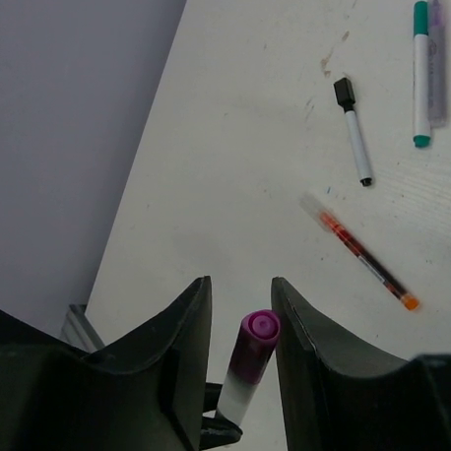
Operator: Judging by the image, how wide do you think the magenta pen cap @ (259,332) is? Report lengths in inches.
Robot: About 0.5 inches.
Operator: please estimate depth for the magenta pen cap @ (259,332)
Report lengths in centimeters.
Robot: About 11.9 centimeters.
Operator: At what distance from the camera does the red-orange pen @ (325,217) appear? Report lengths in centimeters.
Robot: About 35.3 centimeters.
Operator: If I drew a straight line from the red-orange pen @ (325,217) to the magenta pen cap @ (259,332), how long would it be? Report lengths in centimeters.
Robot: About 24.7 centimeters.
